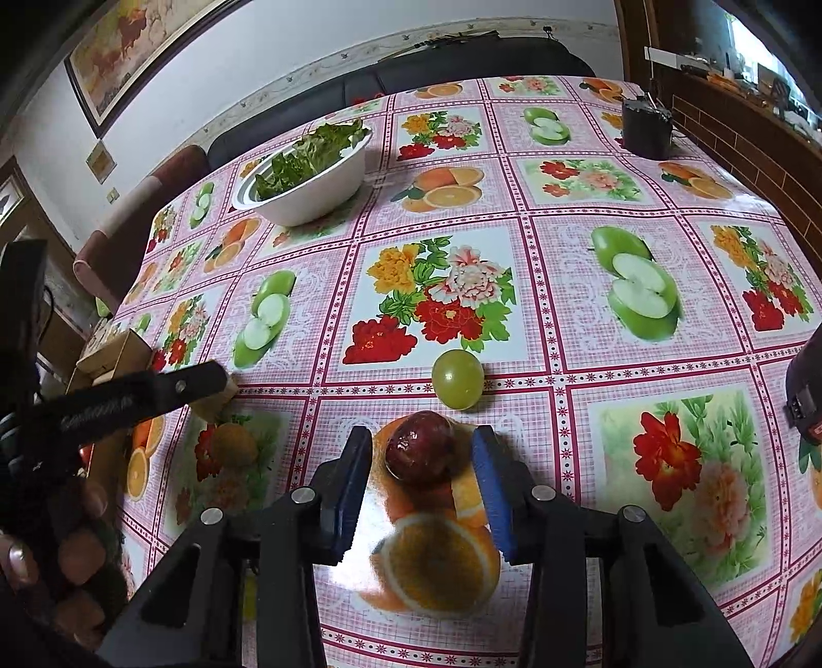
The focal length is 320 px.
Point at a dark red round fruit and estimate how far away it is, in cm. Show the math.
Location: (421, 446)
Edge pixels: (393, 434), (450, 462)
Span in pixels = √((450 − 393)² + (462 − 434)²) = 64 px
True span ≈ 2.4 cm
Distance = focal length × true span / span in pixels = 320 × 2.4 / 64 = 12.0 cm
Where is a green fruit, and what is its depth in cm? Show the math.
Location: (458, 376)
Edge pixels: (458, 349), (458, 409)
Span in pixels = 409 − 349 = 60 px
True span ≈ 2.5 cm
Distance = focal length × true span / span in pixels = 320 × 2.5 / 60 = 13.3 cm
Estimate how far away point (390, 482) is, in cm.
12.7
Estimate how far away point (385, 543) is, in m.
0.113
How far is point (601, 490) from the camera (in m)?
0.101
